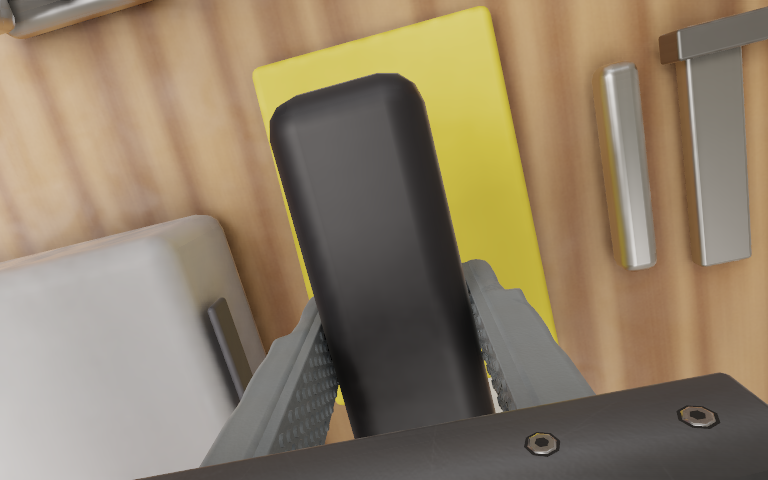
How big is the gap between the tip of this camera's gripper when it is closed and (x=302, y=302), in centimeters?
18.2

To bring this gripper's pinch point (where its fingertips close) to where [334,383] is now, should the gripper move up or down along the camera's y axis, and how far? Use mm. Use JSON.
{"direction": "down", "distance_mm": 22}

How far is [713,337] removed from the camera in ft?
1.118

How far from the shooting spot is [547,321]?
0.972 feet

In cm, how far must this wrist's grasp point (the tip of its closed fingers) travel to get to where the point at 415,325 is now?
4.6

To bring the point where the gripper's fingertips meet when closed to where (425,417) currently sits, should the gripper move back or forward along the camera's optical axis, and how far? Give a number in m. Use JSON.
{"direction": "back", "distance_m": 0.041}

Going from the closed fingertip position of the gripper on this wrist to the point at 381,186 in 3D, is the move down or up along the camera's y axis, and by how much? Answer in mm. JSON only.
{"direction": "up", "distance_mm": 42}

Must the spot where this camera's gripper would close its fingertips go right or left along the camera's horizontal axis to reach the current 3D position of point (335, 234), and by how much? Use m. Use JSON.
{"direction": "left", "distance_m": 0.022}

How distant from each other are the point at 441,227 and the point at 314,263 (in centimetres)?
4.0

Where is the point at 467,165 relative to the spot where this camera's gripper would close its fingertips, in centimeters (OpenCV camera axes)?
(4.6, -7.4, 10.5)

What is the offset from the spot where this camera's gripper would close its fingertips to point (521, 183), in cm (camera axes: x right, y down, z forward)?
(8.0, -6.2, 10.5)

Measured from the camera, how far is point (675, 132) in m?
0.305

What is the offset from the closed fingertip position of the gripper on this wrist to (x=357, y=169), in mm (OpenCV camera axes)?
(-15, -46, -53)

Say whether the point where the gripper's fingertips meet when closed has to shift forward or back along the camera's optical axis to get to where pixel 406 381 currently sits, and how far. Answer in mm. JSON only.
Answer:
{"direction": "back", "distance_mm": 43}

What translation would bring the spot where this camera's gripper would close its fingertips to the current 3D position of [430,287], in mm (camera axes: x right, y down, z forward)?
(6, -12, -48)

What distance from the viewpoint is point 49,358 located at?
0.882 feet

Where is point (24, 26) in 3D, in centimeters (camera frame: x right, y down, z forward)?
(-23.3, -13.8, 29.2)

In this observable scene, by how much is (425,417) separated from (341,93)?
0.337ft

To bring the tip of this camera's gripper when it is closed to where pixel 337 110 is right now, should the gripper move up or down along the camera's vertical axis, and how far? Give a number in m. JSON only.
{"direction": "up", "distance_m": 0.063}

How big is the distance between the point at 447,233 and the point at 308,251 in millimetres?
43
